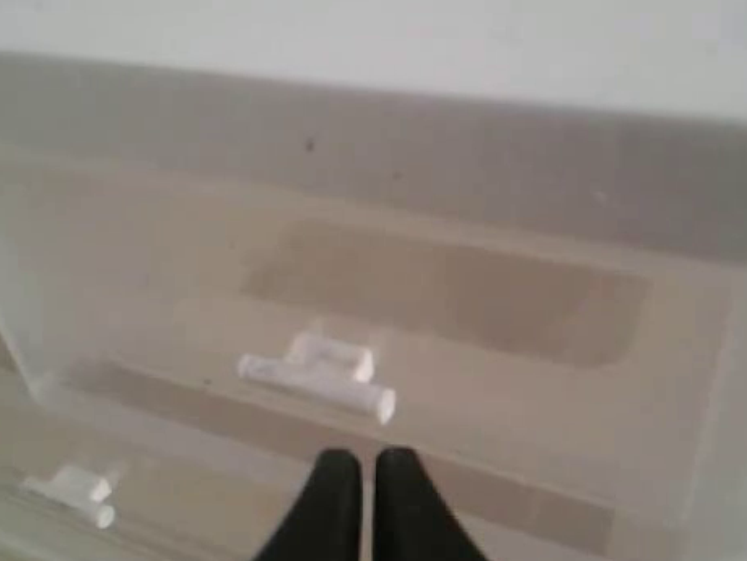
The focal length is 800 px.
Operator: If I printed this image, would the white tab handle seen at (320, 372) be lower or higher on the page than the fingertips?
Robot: Higher.
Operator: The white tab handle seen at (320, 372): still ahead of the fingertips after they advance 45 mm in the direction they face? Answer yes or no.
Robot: No.
